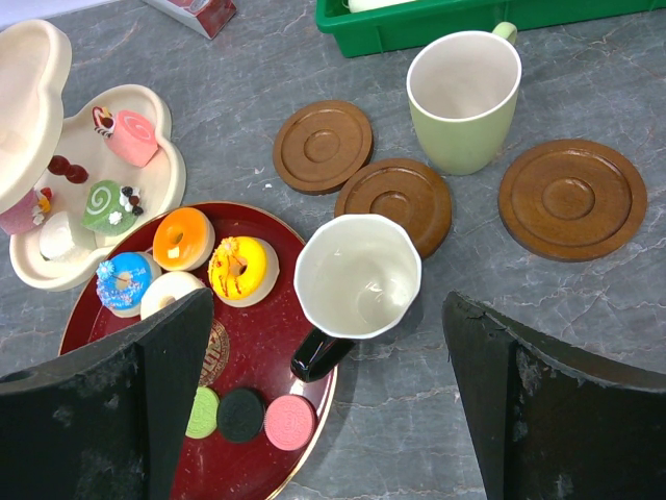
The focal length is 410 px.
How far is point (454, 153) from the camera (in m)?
0.337
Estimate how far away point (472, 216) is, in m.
0.367
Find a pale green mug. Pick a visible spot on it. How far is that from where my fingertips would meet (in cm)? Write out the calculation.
Where the fingertips would meet: at (325, 299), depth ≈ 14.9 cm
Pale green mug: at (463, 99), depth ≈ 36.4 cm
Ahead = object depth − fingertip depth = 36.4 − 14.9 = 21.5 cm
Right of the fingertips ≈ 12.1 cm
Down from the fingertips ≈ -15.4 cm
Distance = √(ahead² + right² + down²) = √(21.5² + 12.1² + (-15.4)²) = 29.1 cm
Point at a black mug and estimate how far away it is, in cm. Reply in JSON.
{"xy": [356, 275], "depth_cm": 33.3}
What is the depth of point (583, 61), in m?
0.383
